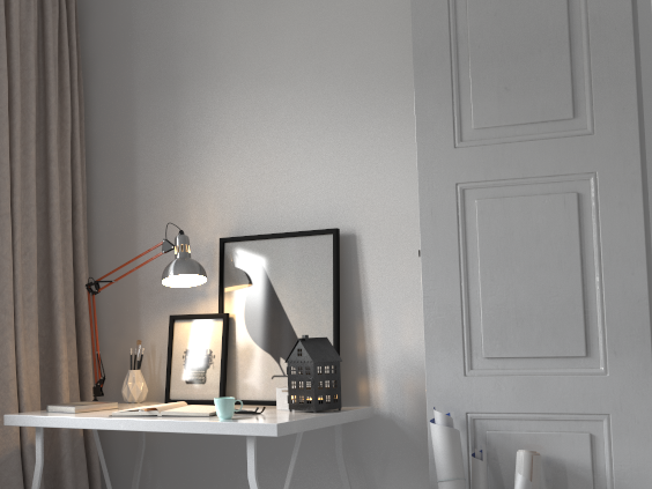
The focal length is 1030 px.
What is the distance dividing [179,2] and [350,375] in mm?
1616

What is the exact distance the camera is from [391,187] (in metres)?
3.55

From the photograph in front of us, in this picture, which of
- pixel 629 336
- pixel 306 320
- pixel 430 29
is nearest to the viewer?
pixel 629 336

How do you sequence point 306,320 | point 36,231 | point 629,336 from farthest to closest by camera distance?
1. point 36,231
2. point 306,320
3. point 629,336

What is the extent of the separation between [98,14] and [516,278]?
211 cm

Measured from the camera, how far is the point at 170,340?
12.5 ft

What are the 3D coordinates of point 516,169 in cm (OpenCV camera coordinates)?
(58, -23, 324)

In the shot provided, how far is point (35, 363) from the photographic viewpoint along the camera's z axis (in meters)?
3.78

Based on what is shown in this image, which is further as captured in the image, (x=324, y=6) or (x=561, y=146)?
(x=324, y=6)

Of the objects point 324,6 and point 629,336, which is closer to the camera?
point 629,336

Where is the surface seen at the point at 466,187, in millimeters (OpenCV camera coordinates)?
(438, -178, 3286)

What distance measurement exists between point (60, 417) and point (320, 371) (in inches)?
35.3

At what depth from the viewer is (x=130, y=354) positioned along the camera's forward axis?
4.04 metres

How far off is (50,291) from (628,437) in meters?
2.14

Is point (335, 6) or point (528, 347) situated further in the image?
point (335, 6)

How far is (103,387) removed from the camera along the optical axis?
13.4 feet

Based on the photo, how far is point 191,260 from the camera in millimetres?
3648

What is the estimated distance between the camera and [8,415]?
342cm

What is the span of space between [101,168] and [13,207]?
50cm

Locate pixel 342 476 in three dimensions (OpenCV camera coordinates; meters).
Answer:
(0.05, 0.79, 3.49)

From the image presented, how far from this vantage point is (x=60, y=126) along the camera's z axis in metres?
4.07

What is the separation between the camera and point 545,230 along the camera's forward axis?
320 centimetres

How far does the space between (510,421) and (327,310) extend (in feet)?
2.41
